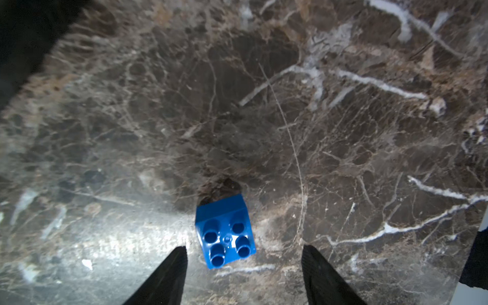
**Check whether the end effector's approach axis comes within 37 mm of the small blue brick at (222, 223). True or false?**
true

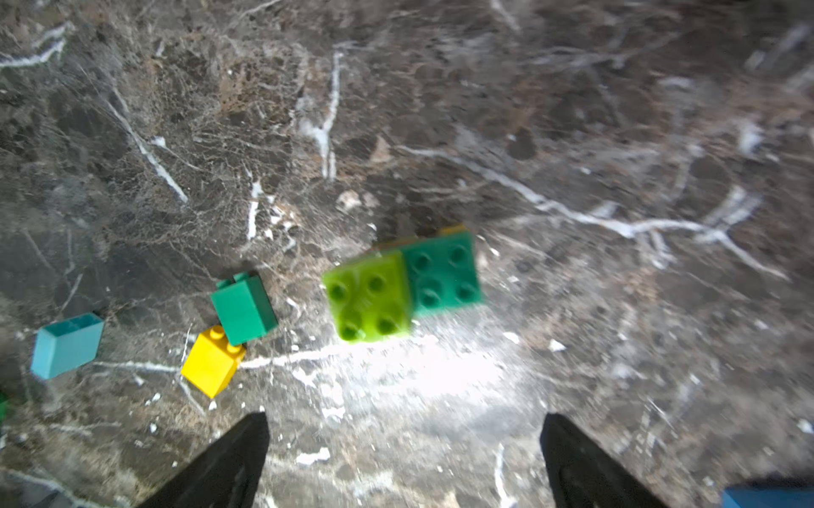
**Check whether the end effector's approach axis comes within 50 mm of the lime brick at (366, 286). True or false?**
true

